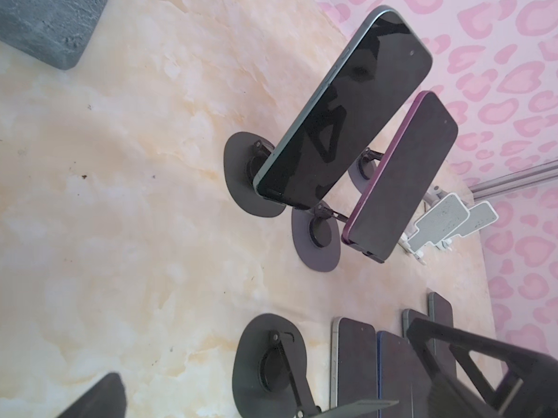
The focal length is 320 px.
Assess if the surface at (238, 211) is at a larger distance from the camera than the surface at (461, 204). Yes or no? No
camera to the surface at (493, 147) distance pls
Round it. Around 76 cm
In terms of depth, which comes first from the camera: the surface at (527, 364) or the surface at (208, 130)? The surface at (527, 364)
